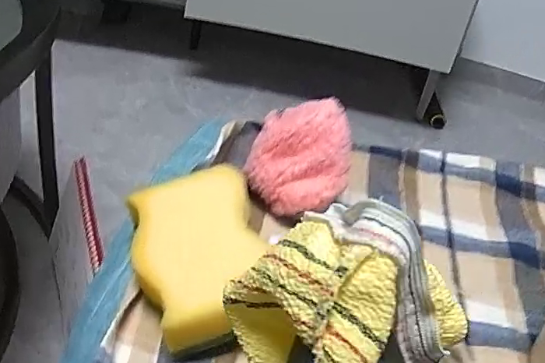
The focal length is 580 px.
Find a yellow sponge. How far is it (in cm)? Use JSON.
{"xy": [192, 241], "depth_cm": 29.9}
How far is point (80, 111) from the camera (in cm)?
114.6
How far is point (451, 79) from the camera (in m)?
1.73
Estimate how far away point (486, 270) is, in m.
0.41
